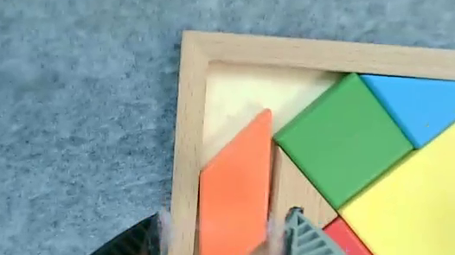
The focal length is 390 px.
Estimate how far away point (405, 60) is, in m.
0.14
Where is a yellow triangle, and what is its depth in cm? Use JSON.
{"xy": [404, 220], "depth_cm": 14.5}
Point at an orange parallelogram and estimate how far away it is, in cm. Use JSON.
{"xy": [233, 199], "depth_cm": 14.4}
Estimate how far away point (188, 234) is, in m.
0.15
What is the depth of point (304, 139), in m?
0.14
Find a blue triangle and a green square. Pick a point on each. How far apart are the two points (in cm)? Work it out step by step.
Blue triangle: pixel (419, 104), depth ≈ 13.7 cm
Green square: pixel (339, 137), depth ≈ 13.9 cm
Difference across the image ≈ 2.9 cm
Depth difference = 13.9 - 13.7 = 0.2 cm
Total distance = √(difference across the image² + depth difference²) = √(2.9² + 0.2²) = 2.9 cm
